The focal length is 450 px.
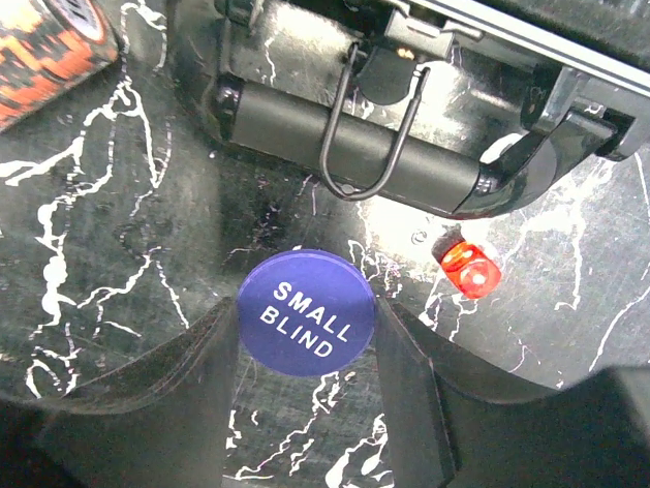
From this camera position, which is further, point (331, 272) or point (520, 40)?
point (331, 272)

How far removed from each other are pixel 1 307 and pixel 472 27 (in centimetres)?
21.6

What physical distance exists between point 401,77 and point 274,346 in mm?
98

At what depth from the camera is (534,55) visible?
12.4 cm

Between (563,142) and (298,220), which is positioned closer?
(563,142)

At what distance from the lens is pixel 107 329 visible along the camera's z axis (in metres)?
0.202

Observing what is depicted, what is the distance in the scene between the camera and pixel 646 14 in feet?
0.492

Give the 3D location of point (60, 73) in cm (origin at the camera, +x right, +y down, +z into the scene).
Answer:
(-8.1, -5.2, 13.5)

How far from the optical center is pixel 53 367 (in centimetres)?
20.8

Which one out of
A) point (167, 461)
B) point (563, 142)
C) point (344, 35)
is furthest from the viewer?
point (344, 35)

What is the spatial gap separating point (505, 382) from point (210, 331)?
67 millimetres

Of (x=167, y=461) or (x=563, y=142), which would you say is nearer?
(x=167, y=461)

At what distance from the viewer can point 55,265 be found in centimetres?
18.9

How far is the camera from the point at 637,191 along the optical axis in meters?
0.191

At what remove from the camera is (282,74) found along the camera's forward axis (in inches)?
6.54

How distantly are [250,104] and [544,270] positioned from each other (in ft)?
0.480

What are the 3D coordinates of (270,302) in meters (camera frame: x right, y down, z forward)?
(-0.018, 0.019, 0.145)

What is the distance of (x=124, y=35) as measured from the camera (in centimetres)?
15.8

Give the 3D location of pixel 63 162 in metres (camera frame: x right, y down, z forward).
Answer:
(-0.103, -0.032, 0.173)

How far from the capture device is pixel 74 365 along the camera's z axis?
208mm

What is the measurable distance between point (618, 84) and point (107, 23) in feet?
0.532

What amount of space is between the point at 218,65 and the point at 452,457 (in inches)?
4.82

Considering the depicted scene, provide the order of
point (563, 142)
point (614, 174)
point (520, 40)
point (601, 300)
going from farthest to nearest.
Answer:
1. point (601, 300)
2. point (614, 174)
3. point (563, 142)
4. point (520, 40)
